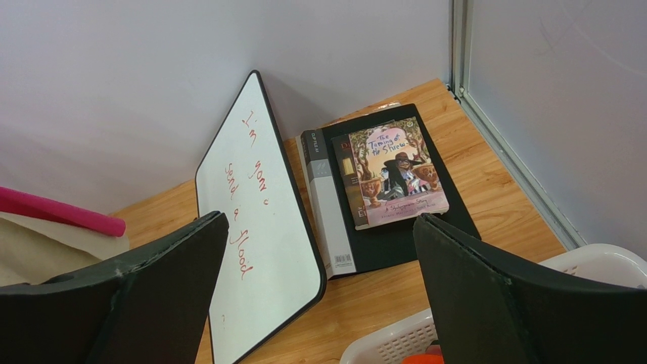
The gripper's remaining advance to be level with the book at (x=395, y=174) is 29cm.
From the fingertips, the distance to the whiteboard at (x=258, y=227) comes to 33cm.
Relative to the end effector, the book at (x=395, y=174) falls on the right.
